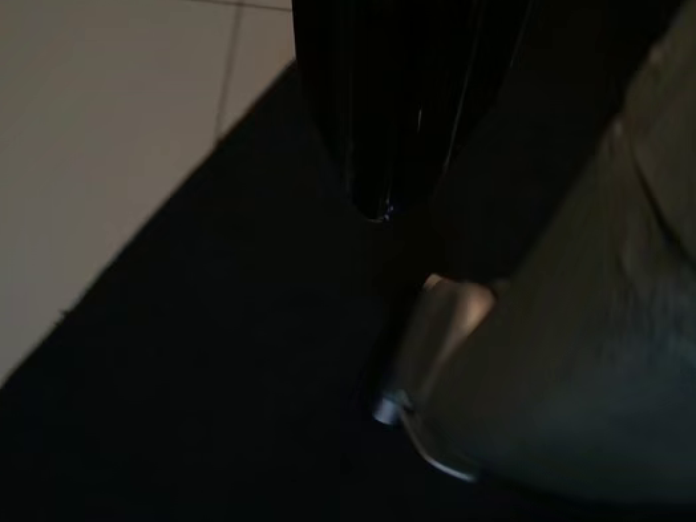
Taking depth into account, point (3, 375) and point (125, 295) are 14.5 cm apart.
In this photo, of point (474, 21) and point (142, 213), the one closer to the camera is point (474, 21).
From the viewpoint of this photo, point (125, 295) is 54.6 cm away.
